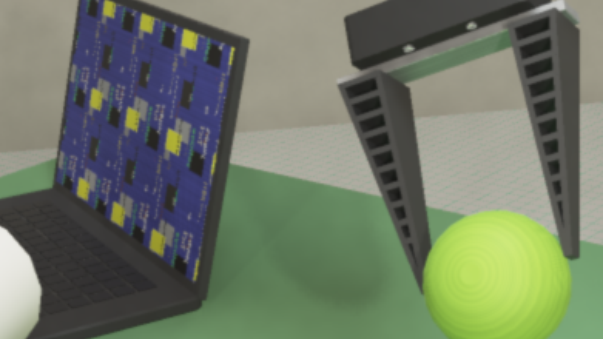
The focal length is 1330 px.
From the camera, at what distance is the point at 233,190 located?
1330 millimetres

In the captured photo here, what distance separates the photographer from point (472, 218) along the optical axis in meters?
0.621

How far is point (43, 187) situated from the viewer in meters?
1.369

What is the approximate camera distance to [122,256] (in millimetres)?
1139

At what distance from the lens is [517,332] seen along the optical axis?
60.0 centimetres

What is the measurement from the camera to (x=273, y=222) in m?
1.236

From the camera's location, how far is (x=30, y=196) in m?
1.305

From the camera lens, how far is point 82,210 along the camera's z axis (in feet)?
4.128

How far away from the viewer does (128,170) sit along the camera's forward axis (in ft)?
3.846
